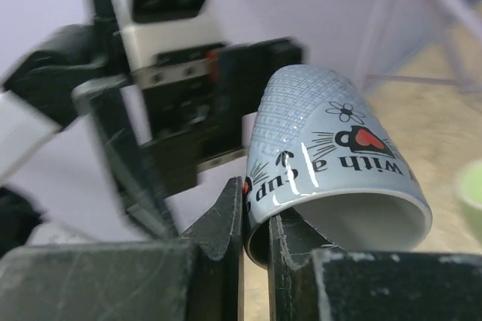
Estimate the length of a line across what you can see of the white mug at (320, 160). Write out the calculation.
True span ≈ 5.6 cm
Edges: (247, 169), (398, 152)
Span in the image = √((398 - 247)² + (169 - 152)²) = 152 px
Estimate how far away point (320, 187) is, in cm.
9.9
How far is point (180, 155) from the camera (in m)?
0.218
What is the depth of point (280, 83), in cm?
15.7
